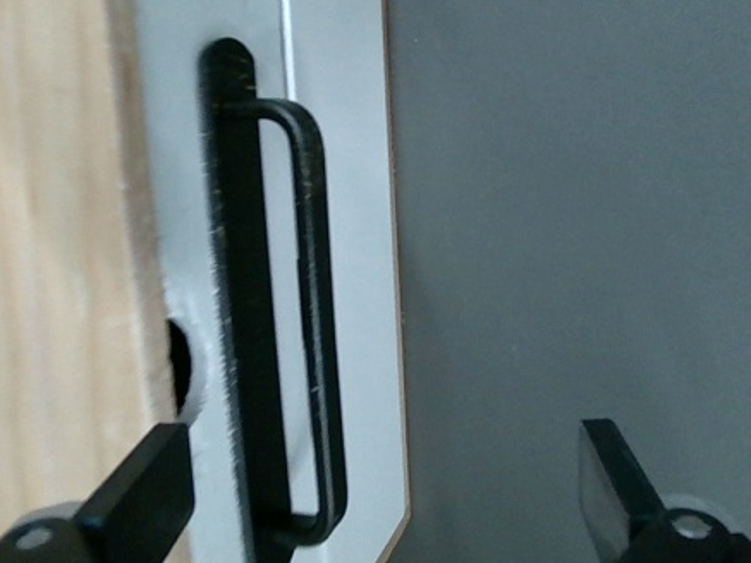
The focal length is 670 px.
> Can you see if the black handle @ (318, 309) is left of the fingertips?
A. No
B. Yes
B.
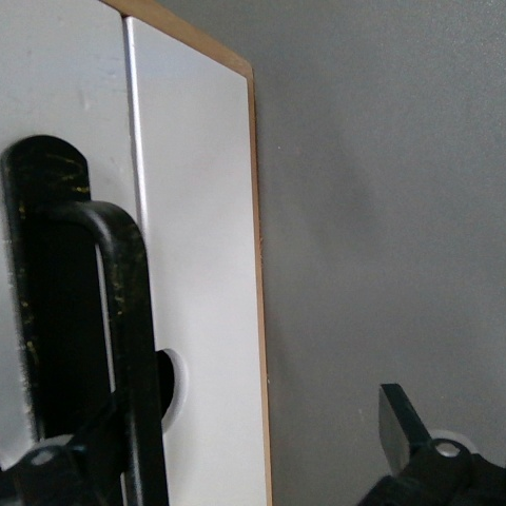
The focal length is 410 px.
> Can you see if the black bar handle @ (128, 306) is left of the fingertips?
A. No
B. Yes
B.
